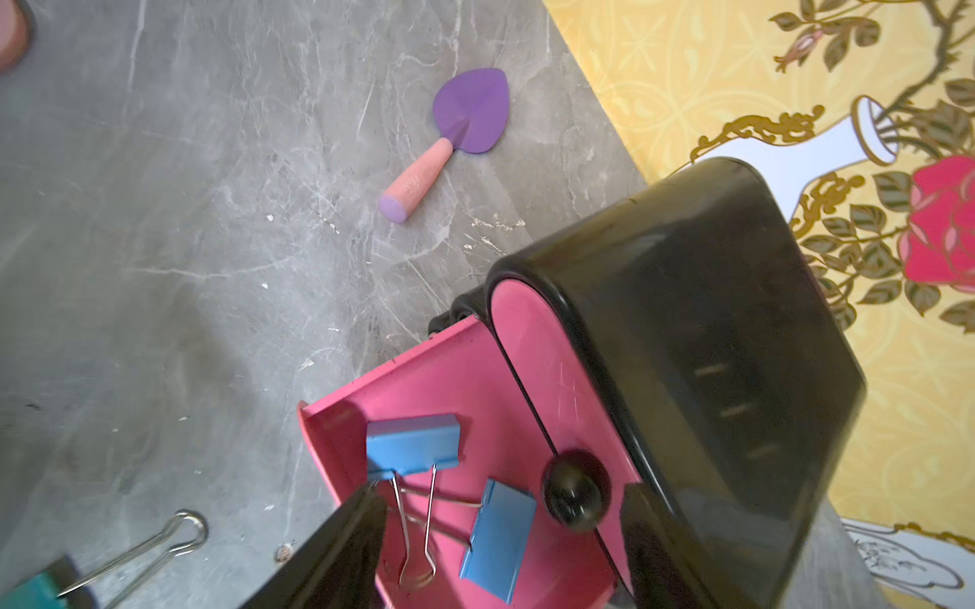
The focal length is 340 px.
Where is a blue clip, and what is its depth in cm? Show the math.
Position in the image: (408, 445)
Edges: (366, 452), (459, 442)
Size in the image = √((459 − 366)² + (452 − 442)²) = 94 px
Physical size ≈ 5.0 cm
Depth = focal length × physical size / size in the image = 340 × 5.0 / 94 = 18.1 cm
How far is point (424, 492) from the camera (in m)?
0.196
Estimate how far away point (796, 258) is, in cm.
21.9
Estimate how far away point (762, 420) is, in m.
0.170
